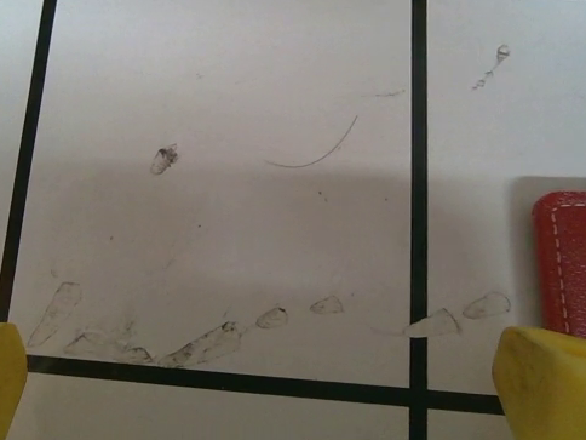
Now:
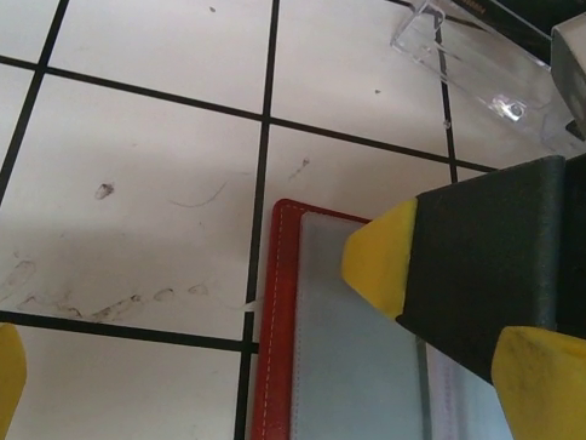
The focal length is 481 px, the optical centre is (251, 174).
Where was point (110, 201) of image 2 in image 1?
[174, 175]
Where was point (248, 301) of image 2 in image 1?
[415, 319]
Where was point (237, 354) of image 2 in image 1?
[403, 411]
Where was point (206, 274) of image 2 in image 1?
[337, 279]
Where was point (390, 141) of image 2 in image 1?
out of view
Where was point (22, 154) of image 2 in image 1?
[43, 121]
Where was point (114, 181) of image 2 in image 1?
[176, 141]
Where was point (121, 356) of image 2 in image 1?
[216, 419]
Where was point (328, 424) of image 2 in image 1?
out of view
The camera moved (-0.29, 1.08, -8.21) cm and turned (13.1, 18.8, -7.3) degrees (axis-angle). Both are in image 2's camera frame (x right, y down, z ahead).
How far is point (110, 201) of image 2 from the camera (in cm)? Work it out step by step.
Same point in image 1: (174, 175)
Lens distortion: small
With the camera's turn undone = (174, 175) rotated by (-13.1, -18.8, 7.3) degrees = (-16, 272)
Parallax in x = -16 - 110 = -126 px
Pixels from centre = -16 - 251 = -267 px
Depth = (focal length * move right - pixels from centre * move ahead) / parallax = (481 * (-0.29) - (-267) * (-8.21)) / (-126) = (-139.49 - 2192.07) / (-126) = -2331.56 / (-126) = 18.5 cm
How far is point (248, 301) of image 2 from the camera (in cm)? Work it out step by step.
Same point in image 1: (415, 319)
Lens distortion: small
With the camera's turn undone = (415, 319) rotated by (-13.1, -18.8, 7.3) degrees = (231, 451)
Parallax in y = 451 - 301 = 150 px
Pixels from centre = 451 - 174 = 277 px
Depth = (focal length * move down - pixels from centre * move ahead) / parallax = (481 * 1.08 - 277 * (-8.21)) / 150 = (519.48 - (-2274.17)) / 150 = 2793.65 / 150 = 18.6 cm
